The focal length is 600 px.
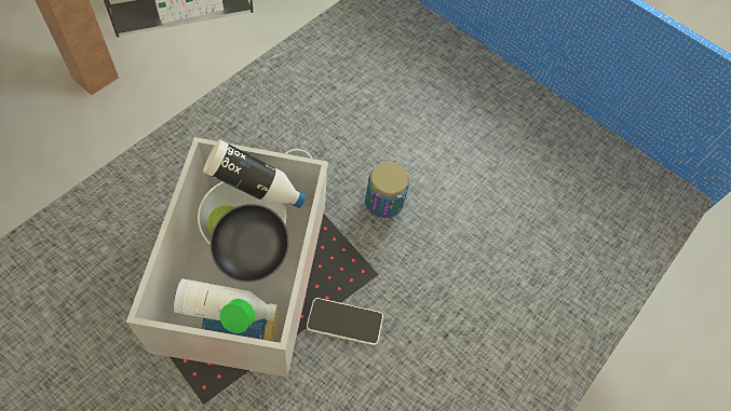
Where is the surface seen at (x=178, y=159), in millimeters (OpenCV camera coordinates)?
(-412, -102, 1341)

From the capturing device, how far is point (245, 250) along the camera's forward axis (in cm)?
110.3

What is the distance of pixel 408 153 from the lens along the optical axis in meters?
1.407

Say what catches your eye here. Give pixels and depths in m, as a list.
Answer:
- jar [387, 190]: 1.228 m
- bowl [249, 243]: 1.106 m
- phone [344, 322]: 1.171 m
- bottle [216, 300]: 1.037 m

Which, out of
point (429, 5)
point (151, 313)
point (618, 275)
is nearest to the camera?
point (151, 313)

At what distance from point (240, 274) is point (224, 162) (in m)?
0.202

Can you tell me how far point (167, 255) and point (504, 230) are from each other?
0.706 m

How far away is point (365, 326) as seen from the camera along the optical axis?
3.838ft

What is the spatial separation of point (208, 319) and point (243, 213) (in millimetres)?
203

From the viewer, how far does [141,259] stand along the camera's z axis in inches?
47.68

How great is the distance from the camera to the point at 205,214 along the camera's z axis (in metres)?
1.155

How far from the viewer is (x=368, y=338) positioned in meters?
1.158

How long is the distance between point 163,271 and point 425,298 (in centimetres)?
51.2

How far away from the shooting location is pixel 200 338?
3.233ft

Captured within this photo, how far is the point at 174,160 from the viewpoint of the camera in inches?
52.69

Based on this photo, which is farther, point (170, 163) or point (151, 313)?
point (170, 163)

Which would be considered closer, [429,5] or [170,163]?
[170,163]

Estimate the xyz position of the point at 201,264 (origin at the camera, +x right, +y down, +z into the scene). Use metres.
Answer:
(-0.331, 0.120, 1.213)
